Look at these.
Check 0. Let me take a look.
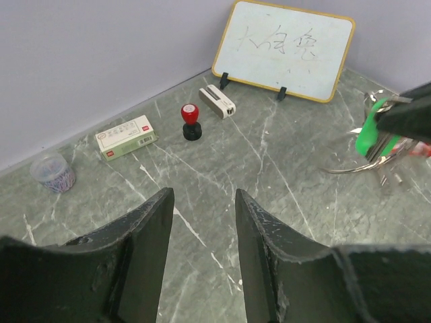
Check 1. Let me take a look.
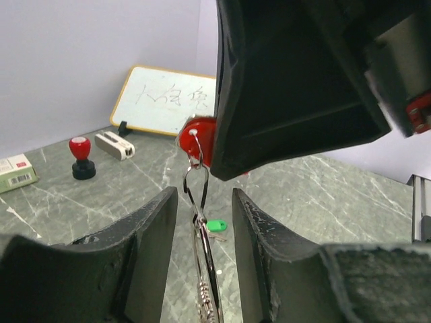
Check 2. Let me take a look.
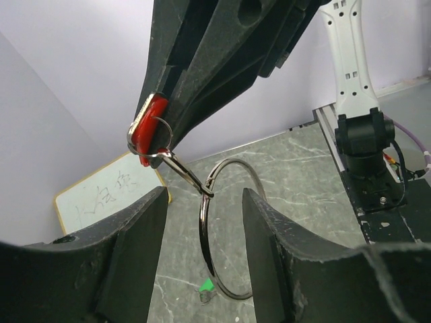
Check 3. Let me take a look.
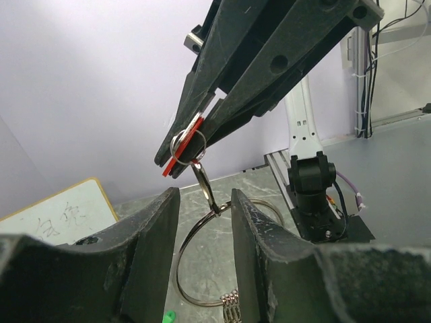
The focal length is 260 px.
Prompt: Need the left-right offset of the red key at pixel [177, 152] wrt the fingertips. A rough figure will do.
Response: 20 mm to the left

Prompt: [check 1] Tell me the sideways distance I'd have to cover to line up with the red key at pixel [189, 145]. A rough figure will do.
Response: 13 mm to the left

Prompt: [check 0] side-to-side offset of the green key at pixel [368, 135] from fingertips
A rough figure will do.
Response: 95 mm to the right

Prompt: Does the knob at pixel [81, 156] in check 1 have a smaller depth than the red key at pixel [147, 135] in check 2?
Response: nope

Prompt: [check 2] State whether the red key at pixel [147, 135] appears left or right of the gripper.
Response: left

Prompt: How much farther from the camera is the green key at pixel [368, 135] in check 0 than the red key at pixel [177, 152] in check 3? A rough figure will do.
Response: 35 mm

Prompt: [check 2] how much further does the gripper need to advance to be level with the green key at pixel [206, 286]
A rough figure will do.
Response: 57 mm

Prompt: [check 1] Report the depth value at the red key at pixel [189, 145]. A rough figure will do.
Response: 124 mm

